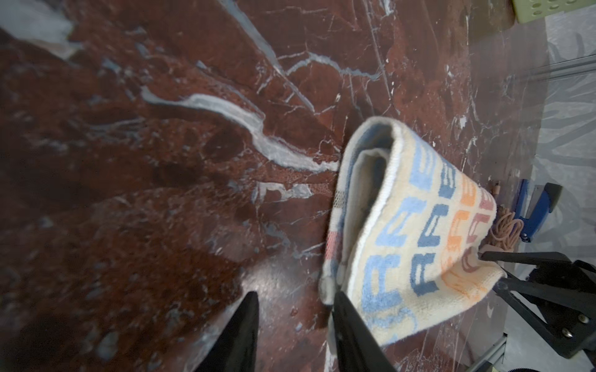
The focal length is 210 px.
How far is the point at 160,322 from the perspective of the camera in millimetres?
83

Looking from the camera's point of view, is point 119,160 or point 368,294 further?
point 368,294

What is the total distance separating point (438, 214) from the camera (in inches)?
6.70

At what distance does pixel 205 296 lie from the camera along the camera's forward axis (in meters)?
0.092

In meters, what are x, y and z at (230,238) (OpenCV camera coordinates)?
(-0.030, 0.023, 0.096)

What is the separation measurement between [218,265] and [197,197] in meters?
0.030

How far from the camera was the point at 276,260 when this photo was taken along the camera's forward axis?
11.2cm

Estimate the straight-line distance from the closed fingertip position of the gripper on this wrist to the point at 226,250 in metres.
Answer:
0.039

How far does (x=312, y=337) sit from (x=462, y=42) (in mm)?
302

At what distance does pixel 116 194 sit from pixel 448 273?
0.274 metres

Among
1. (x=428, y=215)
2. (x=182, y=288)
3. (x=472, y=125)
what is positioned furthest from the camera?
(x=472, y=125)

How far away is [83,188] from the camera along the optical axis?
0.218 feet

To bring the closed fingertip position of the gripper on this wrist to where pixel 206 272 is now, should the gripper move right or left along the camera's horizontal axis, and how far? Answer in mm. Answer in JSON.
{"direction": "left", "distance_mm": 39}

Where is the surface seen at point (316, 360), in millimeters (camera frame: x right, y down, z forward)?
(13, 108, 137)

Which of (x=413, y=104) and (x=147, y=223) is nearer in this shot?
(x=147, y=223)

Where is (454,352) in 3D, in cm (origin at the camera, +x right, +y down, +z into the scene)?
(24.2, 23.9, 31.9)

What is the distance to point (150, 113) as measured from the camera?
0.244 feet

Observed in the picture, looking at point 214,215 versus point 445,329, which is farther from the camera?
point 445,329

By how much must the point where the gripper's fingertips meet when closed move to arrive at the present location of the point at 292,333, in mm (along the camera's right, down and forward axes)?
(-2, 31, 29)

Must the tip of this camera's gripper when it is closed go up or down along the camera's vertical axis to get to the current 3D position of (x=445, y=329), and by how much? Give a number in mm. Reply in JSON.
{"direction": "down", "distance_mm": 132}

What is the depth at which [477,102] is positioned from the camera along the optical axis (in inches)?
10.60

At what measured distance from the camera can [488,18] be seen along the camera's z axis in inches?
10.34

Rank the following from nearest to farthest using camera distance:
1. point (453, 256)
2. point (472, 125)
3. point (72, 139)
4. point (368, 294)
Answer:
point (72, 139), point (368, 294), point (453, 256), point (472, 125)

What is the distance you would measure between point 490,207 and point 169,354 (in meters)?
0.338

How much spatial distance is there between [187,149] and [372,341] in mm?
91

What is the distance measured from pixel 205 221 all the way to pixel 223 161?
25 mm

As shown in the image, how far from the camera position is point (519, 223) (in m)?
0.386
